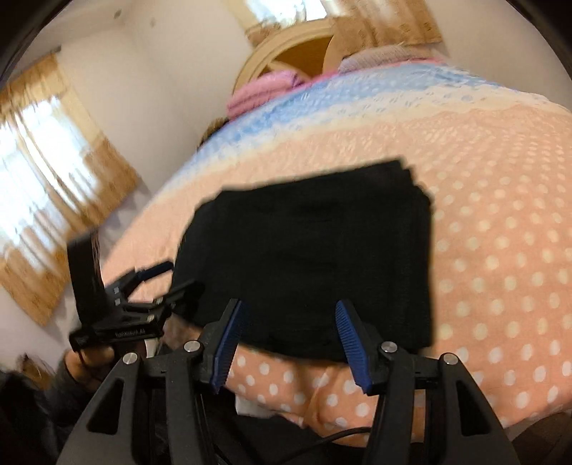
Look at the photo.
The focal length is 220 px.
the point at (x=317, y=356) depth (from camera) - 0.133 meters.
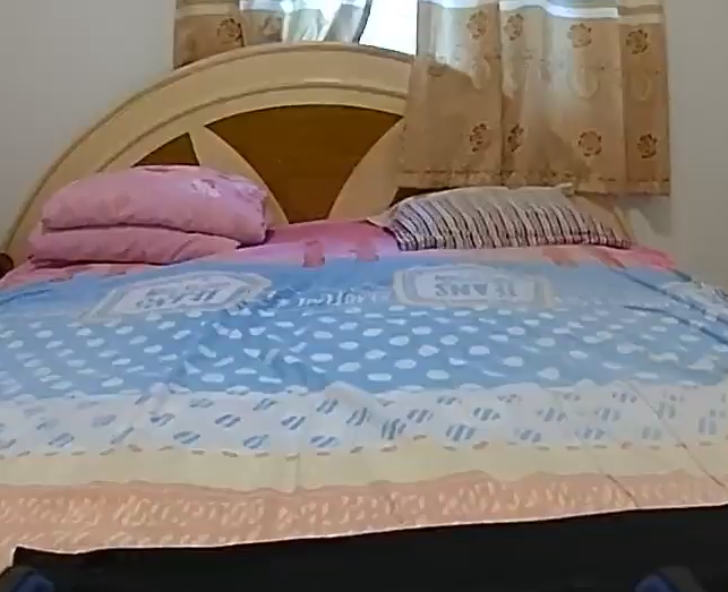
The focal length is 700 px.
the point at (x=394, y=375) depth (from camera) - 0.864 meters.
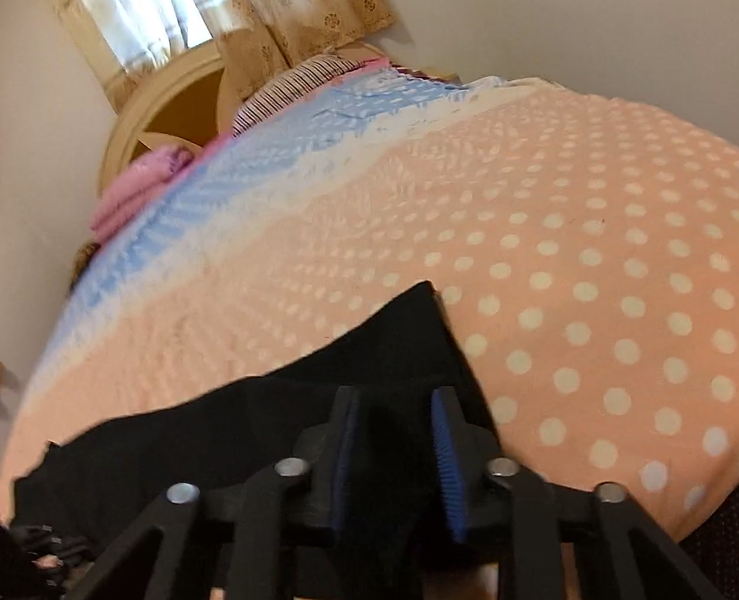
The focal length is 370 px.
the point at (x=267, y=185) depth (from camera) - 0.618 meters.
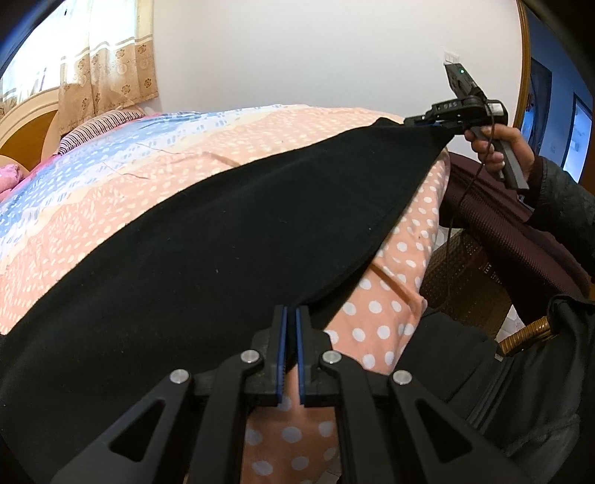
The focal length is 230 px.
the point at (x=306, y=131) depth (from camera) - 0.336 meters.
